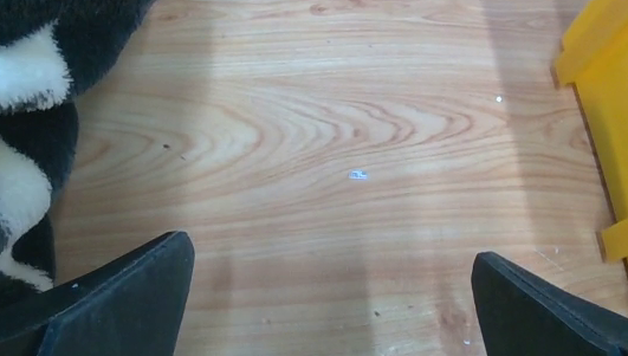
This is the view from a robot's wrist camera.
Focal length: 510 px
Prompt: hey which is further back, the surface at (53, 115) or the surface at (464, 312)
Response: the surface at (464, 312)

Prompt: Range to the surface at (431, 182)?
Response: 22.9 cm

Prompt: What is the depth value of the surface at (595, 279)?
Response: 21.4 cm

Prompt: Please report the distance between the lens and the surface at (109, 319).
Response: 10.4 cm

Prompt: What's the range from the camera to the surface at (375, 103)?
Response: 24.4 cm

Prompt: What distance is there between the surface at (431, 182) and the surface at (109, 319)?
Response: 15.9 cm

